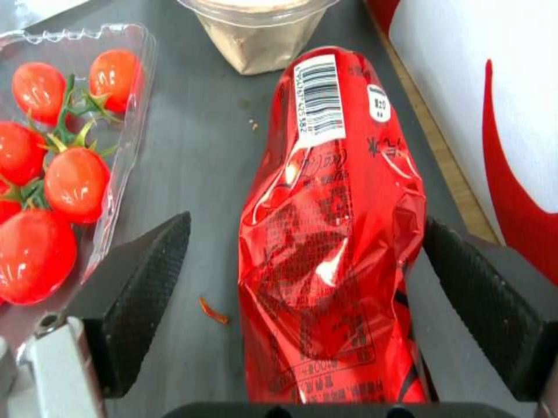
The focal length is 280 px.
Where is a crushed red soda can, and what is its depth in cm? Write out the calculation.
Pixel: (334, 213)
Opposite edges: (240, 225), (424, 224)
Size in the image = √((424 − 240)² + (225 − 224)²) = 184 px
True size ≈ 6.9 cm
Distance = focal length × true size / size in the image = 280 × 6.9 / 184 = 10.5 cm
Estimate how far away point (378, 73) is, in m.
0.203
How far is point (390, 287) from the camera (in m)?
0.088
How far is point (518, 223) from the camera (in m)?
0.121
